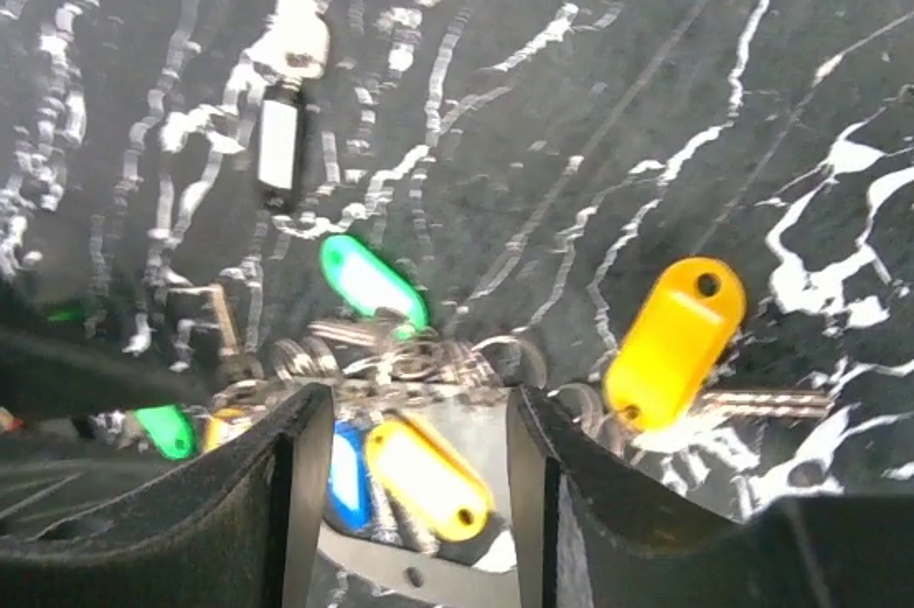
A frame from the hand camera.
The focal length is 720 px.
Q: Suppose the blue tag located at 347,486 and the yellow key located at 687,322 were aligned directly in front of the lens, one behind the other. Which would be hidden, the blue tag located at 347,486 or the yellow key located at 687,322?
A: the blue tag
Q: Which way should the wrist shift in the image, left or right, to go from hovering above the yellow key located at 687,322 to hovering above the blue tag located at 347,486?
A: left
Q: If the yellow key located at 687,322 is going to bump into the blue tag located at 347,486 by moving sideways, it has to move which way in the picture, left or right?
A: left
